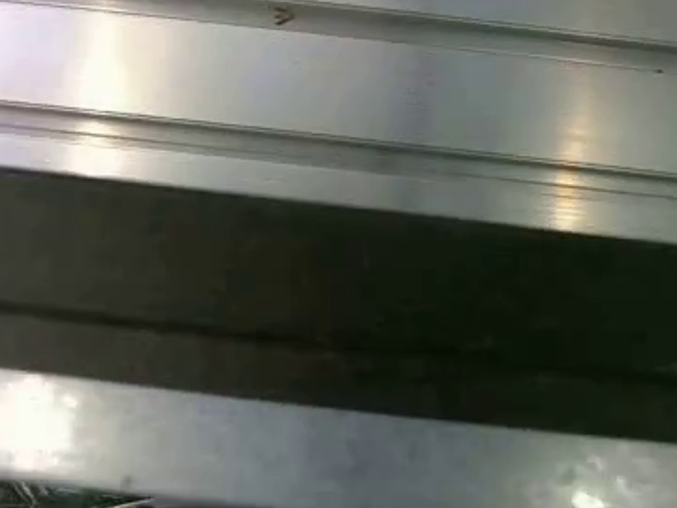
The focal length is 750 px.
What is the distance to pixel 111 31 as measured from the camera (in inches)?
8.60

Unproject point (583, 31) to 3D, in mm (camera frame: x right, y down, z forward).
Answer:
(74, -67, 227)

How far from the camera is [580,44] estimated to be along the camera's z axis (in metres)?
0.229

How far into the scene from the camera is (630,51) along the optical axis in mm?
230

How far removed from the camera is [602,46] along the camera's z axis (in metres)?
0.229

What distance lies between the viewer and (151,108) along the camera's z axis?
0.218m

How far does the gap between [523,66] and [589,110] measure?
24mm

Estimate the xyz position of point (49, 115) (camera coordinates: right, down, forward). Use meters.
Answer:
(-0.086, -0.041, 0.216)

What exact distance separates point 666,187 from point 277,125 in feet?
0.385

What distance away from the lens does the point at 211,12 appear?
22.3 cm

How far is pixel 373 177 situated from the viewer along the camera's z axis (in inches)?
8.76

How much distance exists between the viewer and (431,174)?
0.735 feet

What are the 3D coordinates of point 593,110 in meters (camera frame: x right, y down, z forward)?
(0.076, -0.043, 0.228)

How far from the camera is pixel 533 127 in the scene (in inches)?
8.92

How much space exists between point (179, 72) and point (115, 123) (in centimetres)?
2.5

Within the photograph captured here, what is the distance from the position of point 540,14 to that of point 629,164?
0.171 ft

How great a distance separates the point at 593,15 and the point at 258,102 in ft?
0.342
